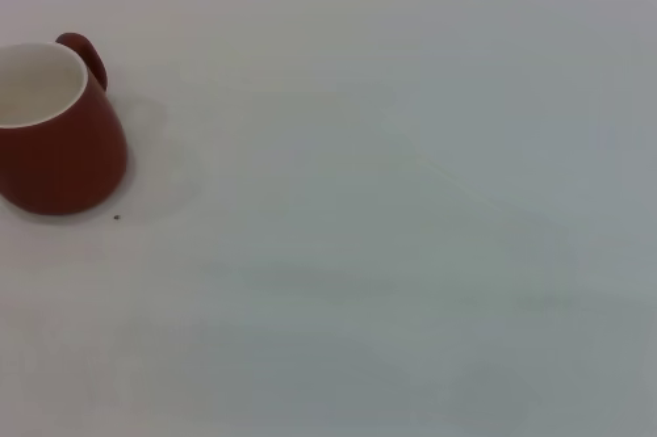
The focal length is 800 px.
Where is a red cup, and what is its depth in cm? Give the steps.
Position in the image: (62, 138)
Edge pixels: (63, 34), (63, 213)
Apparent span = 213 - 34 = 179 px
Actual span ~ 12.2 cm
Depth = focal length * actual span / apparent span = 800 * 12.2 / 179 = 54.5 cm
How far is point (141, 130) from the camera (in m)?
0.604
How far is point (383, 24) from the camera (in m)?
0.671
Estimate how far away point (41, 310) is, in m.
0.526
